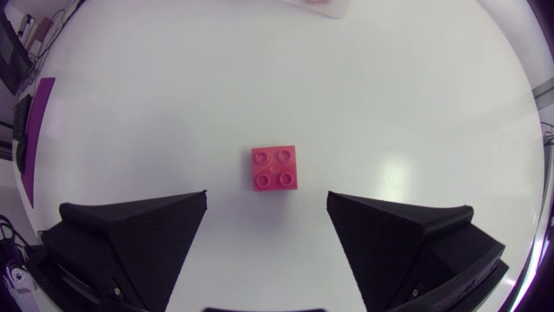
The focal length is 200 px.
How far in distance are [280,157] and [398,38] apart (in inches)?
7.77

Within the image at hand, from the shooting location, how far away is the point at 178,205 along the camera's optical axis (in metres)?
0.075

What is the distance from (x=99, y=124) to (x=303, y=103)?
0.252m

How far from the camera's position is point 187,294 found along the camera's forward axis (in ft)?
0.474

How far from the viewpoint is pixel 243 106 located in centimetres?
16.9

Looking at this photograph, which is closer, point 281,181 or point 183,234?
point 183,234

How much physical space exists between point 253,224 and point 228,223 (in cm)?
2.1

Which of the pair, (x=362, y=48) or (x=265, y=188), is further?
(x=362, y=48)

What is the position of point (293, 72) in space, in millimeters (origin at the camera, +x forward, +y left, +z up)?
(170, -22, 67)

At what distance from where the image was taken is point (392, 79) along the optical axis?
0.528 ft

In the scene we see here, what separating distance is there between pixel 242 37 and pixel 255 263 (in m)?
0.216

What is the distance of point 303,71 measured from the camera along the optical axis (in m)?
0.169

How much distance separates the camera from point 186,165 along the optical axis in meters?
0.165

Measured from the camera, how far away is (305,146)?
0.520 feet

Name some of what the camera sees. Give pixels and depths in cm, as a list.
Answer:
- red brick [276,169]: 13.8 cm
- white table [407,103]: 15.6 cm

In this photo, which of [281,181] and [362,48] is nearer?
[281,181]

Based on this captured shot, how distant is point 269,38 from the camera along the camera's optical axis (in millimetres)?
179

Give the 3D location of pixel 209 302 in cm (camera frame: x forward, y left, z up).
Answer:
(14.1, 5.9, -15.4)
